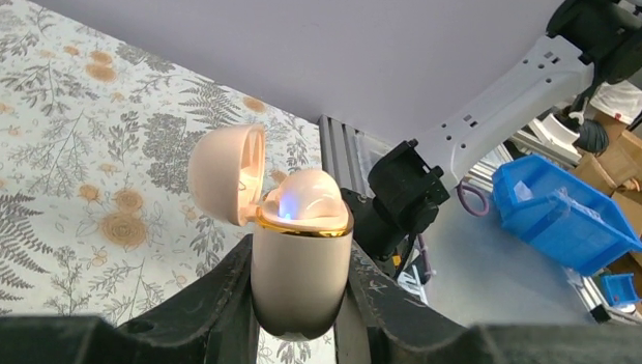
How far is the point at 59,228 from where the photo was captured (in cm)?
39.9

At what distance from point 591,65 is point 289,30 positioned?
44.9cm

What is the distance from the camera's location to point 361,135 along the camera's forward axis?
85.6 centimetres

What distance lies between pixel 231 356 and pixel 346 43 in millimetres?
731

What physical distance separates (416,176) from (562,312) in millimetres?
424

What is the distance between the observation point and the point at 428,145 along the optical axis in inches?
20.26

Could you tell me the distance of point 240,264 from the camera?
0.111 m

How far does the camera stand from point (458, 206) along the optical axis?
82.8cm

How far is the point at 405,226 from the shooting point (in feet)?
1.732

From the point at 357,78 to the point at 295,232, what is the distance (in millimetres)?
735

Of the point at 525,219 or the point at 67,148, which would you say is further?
the point at 525,219

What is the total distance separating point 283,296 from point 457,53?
0.765 m

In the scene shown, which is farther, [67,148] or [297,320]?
[67,148]

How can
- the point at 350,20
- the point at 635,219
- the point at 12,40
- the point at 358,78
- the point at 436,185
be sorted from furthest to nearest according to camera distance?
1. the point at 635,219
2. the point at 358,78
3. the point at 350,20
4. the point at 12,40
5. the point at 436,185

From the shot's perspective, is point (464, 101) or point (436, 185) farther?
point (464, 101)

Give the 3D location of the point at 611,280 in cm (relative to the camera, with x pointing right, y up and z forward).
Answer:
(173.3, -58.8, 269.1)

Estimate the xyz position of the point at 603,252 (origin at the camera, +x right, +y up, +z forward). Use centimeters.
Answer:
(52.3, -13.1, 83.7)

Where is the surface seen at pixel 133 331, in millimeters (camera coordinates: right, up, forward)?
(-30, -24, 70)

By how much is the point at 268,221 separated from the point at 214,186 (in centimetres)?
1.3

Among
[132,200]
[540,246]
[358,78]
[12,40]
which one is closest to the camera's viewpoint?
[132,200]

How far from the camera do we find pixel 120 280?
0.390 metres

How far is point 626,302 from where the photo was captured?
2.576m

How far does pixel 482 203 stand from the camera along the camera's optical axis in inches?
34.83
